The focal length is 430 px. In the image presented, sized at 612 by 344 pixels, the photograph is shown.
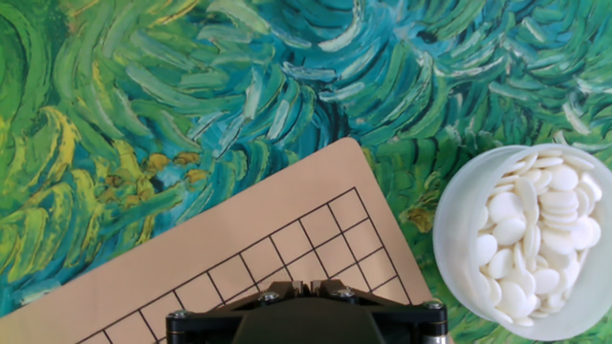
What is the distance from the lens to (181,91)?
27.1cm

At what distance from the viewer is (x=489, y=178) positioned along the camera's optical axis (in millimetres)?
275

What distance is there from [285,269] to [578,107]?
0.889ft

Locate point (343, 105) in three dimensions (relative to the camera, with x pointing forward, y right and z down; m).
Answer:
(0.300, 0.024, -0.051)

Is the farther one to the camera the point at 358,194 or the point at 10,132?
the point at 358,194

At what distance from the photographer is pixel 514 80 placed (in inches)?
13.24

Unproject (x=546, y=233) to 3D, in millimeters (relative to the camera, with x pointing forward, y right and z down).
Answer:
(285, 155, 36)

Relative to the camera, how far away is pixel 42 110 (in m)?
0.25

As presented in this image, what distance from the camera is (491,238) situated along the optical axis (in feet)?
0.91

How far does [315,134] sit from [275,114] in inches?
1.18

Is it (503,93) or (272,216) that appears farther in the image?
(503,93)

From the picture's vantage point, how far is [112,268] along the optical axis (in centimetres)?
26.2

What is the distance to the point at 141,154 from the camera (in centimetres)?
26.5

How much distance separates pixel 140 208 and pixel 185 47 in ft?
0.34

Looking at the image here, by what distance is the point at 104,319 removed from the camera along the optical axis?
26.1 cm

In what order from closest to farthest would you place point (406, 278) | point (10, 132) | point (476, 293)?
point (10, 132) → point (476, 293) → point (406, 278)

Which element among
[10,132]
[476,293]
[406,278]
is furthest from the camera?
[406,278]

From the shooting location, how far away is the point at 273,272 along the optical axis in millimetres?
288

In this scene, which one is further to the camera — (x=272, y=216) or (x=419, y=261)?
(x=419, y=261)

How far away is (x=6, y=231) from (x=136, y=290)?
0.261ft

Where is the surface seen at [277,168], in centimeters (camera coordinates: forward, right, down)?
(28.8, -2.1, -0.6)

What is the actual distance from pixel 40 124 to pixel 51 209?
5.0 centimetres

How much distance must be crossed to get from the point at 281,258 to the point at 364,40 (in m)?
0.16
